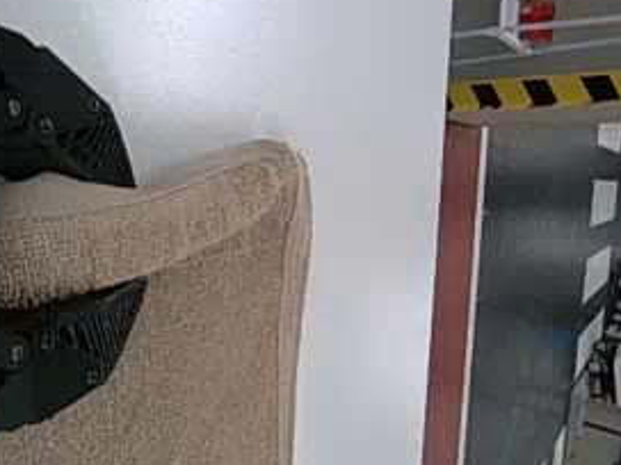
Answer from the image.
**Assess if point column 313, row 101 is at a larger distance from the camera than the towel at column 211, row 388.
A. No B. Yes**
B

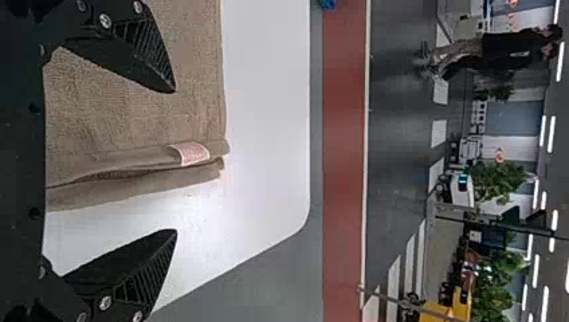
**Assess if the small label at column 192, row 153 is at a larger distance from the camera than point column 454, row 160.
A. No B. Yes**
A

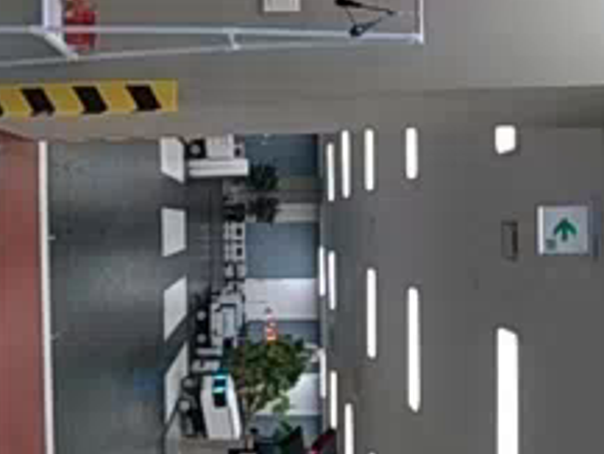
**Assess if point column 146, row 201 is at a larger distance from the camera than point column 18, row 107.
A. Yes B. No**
A

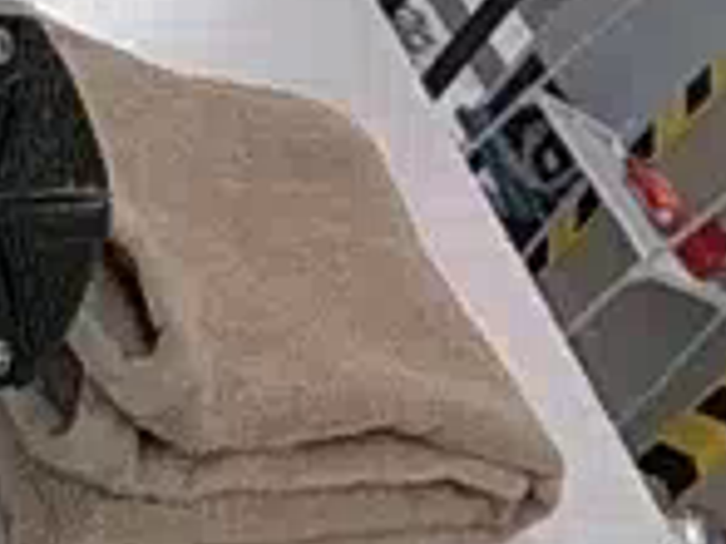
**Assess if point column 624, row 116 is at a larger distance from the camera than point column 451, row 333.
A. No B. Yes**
B

